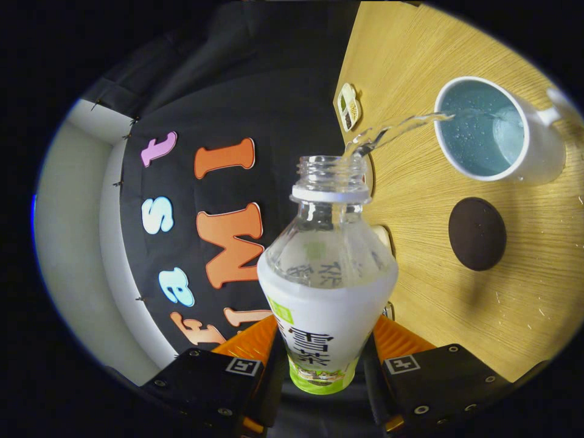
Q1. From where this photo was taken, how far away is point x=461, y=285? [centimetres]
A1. about 17.6 centimetres

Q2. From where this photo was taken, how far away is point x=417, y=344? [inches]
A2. about 2.7 inches

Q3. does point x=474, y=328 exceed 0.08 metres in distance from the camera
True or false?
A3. true

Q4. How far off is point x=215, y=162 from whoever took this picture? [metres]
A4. about 0.803 metres

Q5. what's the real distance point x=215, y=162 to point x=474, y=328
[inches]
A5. about 38.7 inches

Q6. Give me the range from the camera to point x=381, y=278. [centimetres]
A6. about 6.6 centimetres

